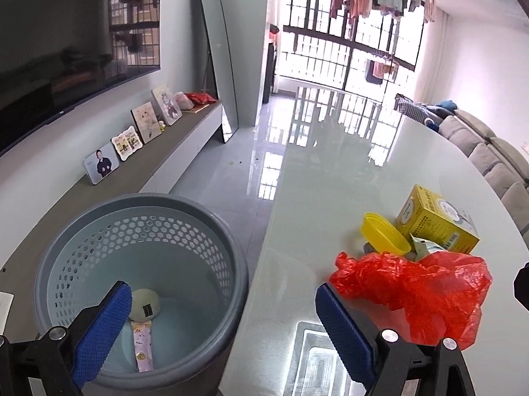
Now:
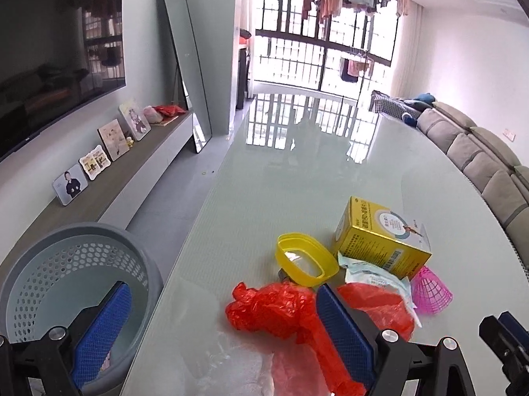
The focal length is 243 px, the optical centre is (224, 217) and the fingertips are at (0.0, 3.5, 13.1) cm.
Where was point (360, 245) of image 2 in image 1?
[427, 227]
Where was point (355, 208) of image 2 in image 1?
[422, 194]
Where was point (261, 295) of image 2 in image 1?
[366, 262]
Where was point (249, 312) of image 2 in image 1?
[354, 279]
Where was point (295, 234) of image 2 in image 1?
[374, 214]
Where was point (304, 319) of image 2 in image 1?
[408, 281]
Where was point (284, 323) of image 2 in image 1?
[388, 287]
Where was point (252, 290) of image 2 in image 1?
[352, 259]
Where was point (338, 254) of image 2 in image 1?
[410, 234]
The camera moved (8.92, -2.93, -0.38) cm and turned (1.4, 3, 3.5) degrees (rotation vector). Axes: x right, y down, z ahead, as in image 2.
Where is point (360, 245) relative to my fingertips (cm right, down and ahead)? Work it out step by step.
In image 1: (427, 227)
Lens distortion: too large to triangulate
Estimated depth ≈ 24.1 cm
Right of the camera ≈ 15.3 cm
Down from the camera ≈ 3.1 cm
From the fingertips = (right, down, depth) − fingertips = (15.3, 3.1, 24.1) − (0.0, 3.5, 13.1) = (15.3, -0.4, 11.0) cm
Between the fingers? no
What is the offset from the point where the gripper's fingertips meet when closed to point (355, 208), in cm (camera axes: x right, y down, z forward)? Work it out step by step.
In image 1: (422, 194)
Lens distortion: too large to triangulate
Estimated depth ≈ 25.6 cm
Right of the camera ≈ 15.5 cm
Down from the camera ≈ -1.1 cm
From the fingertips = (right, down, depth) − fingertips = (15.5, -1.1, 25.6) − (0.0, 3.5, 13.1) = (15.5, -4.6, 12.5) cm
Between the fingers? no
